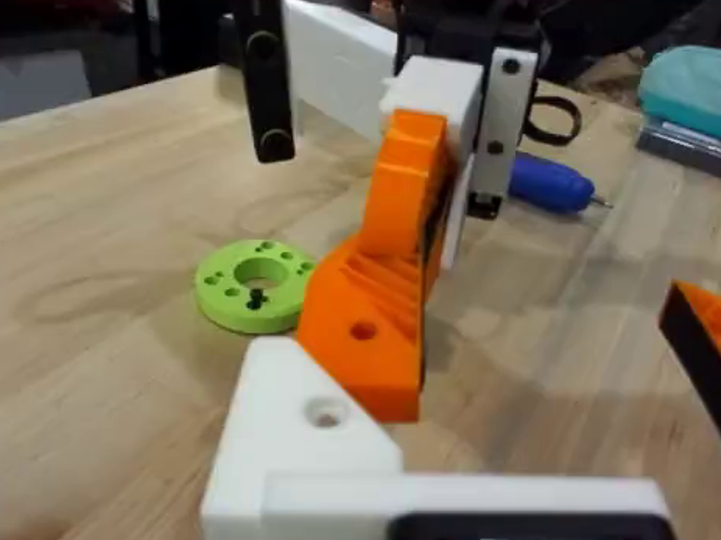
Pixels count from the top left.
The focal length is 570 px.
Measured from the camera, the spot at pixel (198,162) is 22.2 in away.
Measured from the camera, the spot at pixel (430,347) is 15.7 in away.
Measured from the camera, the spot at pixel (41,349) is 14.1 in away.
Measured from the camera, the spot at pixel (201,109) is 26.0 in away.
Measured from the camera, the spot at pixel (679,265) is 20.8 in away.
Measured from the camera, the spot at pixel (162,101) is 26.1 in away.
